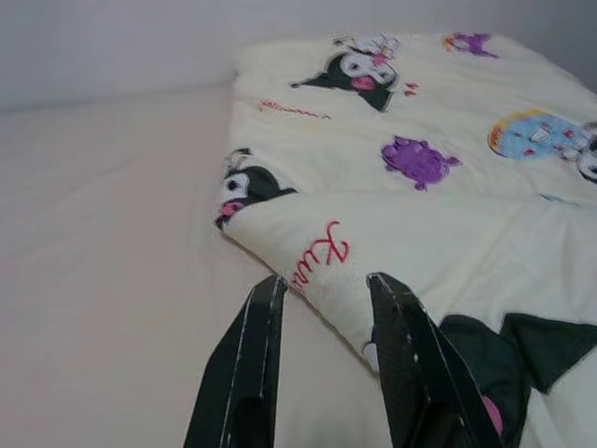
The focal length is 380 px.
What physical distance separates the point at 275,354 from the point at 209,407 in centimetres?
1.7

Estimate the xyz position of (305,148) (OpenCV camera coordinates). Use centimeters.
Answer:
(0.8, -12.4, 62.7)

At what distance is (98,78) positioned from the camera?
910mm

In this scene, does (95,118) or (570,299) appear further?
(95,118)

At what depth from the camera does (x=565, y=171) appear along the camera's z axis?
54.0 centimetres

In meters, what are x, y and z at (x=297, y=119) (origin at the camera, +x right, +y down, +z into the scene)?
(-0.007, -0.193, 0.700)

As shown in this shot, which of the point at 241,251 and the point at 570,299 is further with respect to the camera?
the point at 241,251

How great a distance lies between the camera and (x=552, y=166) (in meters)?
0.549

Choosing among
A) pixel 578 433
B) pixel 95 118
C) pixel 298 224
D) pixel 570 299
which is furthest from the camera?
pixel 95 118

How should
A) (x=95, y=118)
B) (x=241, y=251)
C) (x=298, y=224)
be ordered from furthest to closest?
(x=95, y=118) > (x=241, y=251) > (x=298, y=224)

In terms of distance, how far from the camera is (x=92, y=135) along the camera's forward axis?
0.838 m

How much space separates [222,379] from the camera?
7.1cm

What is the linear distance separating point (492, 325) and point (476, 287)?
1.57 inches

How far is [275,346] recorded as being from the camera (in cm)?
8.0

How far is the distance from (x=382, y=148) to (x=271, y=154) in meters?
0.181

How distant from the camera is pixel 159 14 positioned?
0.829 metres

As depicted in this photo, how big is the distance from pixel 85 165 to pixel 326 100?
19.98 inches

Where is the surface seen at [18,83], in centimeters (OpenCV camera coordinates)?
(-67.2, -33.5, 90.4)

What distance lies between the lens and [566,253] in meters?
0.339

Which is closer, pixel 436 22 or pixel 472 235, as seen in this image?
pixel 472 235

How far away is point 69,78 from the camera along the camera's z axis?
0.905 m

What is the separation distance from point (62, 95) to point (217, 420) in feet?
3.595

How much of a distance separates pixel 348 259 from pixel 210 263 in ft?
0.780
